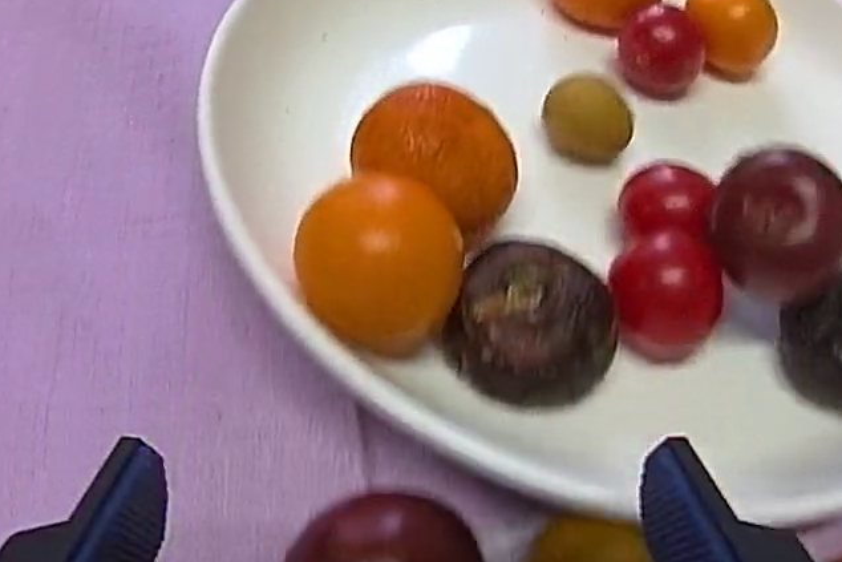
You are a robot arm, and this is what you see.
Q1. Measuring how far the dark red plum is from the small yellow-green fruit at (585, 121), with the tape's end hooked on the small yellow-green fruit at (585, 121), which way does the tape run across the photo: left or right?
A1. Right

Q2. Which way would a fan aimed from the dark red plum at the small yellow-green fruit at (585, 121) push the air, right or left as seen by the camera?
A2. Left

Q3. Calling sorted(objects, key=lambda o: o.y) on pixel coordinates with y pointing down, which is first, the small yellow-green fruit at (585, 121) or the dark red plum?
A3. The small yellow-green fruit

